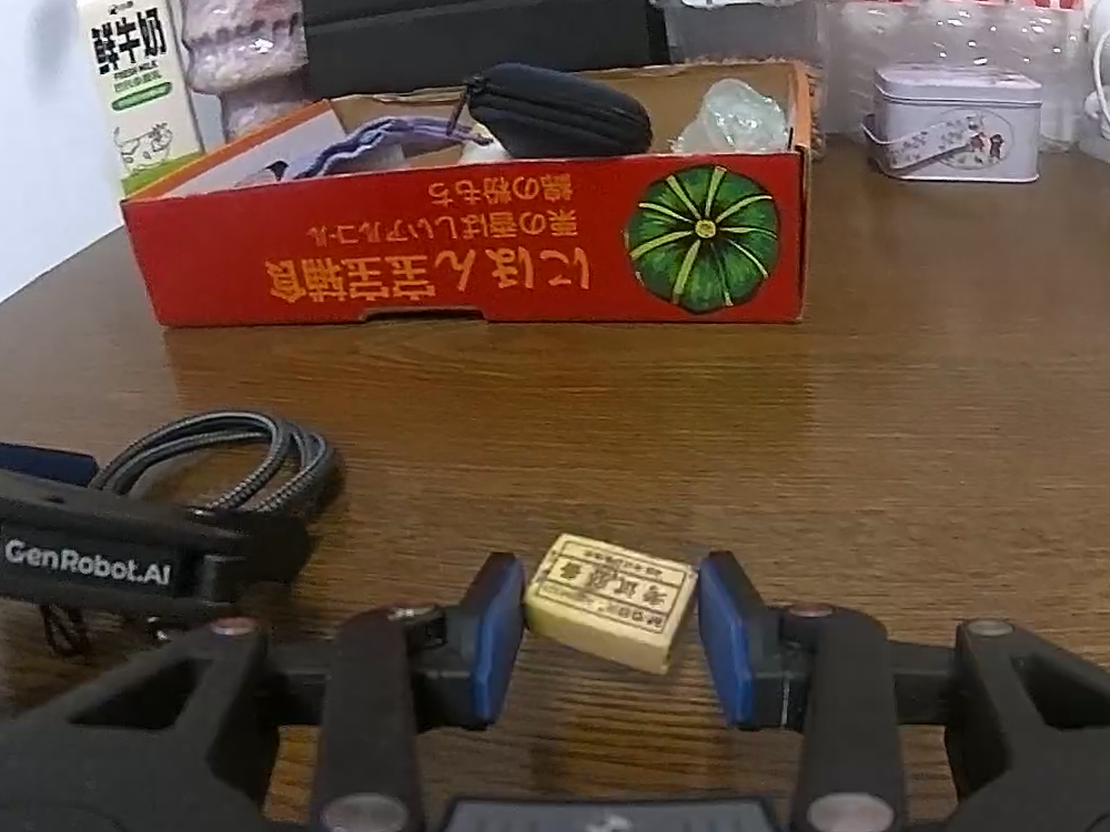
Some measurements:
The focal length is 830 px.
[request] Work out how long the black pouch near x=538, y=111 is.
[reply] roughly 0.065 meters
